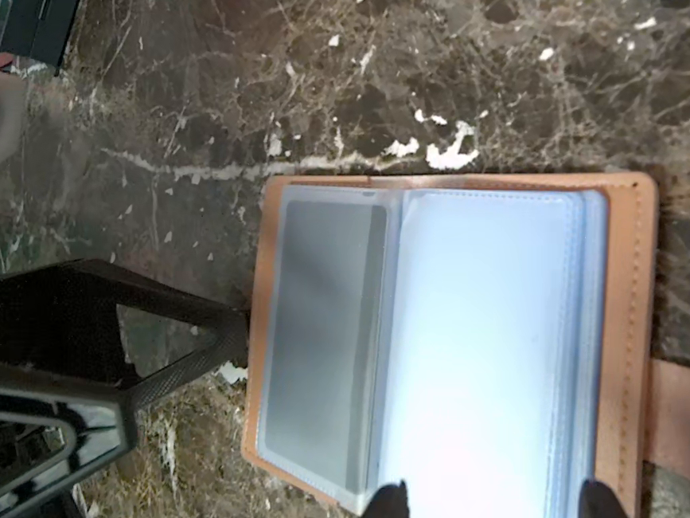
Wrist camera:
more remote of the spot at (572, 466) and the spot at (342, 37):
The spot at (342, 37).
more remote of the spot at (515, 462) and the spot at (377, 245):
The spot at (377, 245).
more remote of the spot at (370, 379) and the spot at (42, 220):
The spot at (42, 220).
Distance (the spot at (515, 462), the spot at (639, 155)):
3.1 inches.
the spot at (639, 155) camera depth:
4.7 inches.
straight-line distance the spot at (572, 466) to the spot at (342, 37):
6.5 inches.
3D distance between the spot at (370, 379) and the spot at (42, 220):
14.9 inches.
